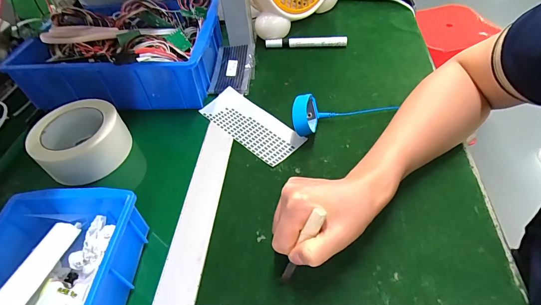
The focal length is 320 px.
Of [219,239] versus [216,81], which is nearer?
[219,239]

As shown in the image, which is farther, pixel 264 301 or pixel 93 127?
pixel 93 127

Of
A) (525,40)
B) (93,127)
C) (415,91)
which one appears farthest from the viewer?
(93,127)

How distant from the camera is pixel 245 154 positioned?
418mm

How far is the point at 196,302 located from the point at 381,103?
347 millimetres

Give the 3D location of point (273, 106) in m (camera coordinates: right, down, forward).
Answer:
(0.004, -0.067, 0.468)

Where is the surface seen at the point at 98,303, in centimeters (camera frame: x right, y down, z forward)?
(-14.2, 12.4, 26.1)

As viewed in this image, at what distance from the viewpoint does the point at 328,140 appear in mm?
417

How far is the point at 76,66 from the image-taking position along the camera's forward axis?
1.435 feet

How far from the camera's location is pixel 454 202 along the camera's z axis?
34.5 centimetres

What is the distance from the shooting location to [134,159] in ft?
1.637

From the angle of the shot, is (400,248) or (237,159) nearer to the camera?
(400,248)

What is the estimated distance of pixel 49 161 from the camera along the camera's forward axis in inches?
14.80

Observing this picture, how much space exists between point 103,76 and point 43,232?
220mm

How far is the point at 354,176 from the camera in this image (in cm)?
32.9

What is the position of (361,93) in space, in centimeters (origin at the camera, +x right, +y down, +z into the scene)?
(13.5, -8.7, 47.1)

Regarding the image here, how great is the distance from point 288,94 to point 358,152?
151 mm

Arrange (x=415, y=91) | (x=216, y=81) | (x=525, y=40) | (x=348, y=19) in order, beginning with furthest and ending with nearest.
1. (x=348, y=19)
2. (x=216, y=81)
3. (x=415, y=91)
4. (x=525, y=40)

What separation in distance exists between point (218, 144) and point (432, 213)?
270 mm

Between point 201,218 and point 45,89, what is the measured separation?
0.325 m

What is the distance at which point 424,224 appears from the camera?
332mm

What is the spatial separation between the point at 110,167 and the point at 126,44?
18.2 cm

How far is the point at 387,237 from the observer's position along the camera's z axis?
1.075ft
